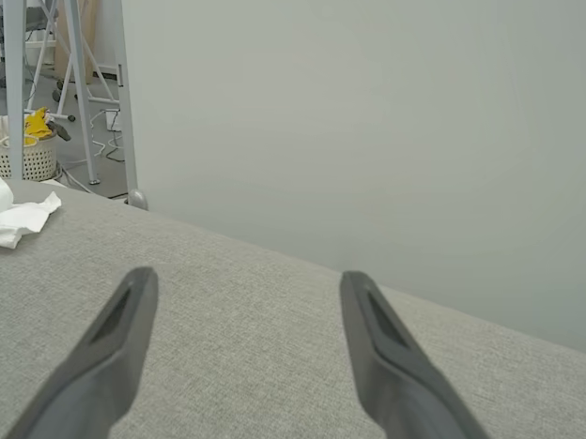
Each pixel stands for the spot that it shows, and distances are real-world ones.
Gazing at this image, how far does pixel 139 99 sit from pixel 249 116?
217 millimetres

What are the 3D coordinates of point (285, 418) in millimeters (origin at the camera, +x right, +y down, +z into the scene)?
(-4, 97, 221)

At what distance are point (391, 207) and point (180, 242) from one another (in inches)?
10.94

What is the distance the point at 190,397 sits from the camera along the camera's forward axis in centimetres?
22.7

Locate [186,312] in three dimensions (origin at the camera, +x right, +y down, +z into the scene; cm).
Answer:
(-6.9, 6.1, 29.2)

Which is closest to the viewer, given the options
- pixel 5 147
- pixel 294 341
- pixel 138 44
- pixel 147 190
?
pixel 294 341

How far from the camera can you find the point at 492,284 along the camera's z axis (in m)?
0.54

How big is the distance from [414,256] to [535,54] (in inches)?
9.59

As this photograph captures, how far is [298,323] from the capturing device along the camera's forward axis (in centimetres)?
29.7

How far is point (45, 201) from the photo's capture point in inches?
17.16

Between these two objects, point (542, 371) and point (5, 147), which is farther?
point (5, 147)

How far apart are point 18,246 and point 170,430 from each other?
0.772 ft

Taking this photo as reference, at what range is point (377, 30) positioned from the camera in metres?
0.51

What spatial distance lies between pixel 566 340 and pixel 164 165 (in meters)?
0.59

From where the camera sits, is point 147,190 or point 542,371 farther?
point 147,190

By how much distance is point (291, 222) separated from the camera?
0.65 meters

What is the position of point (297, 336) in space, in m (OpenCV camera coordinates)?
(0.002, 0.072, 0.285)

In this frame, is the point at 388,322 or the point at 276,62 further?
the point at 276,62

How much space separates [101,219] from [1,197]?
3.64 inches

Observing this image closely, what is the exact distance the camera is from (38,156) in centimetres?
136.8

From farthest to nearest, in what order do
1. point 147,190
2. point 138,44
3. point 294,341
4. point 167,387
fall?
point 147,190, point 138,44, point 294,341, point 167,387

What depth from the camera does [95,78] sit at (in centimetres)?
296.5

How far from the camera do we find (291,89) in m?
0.58
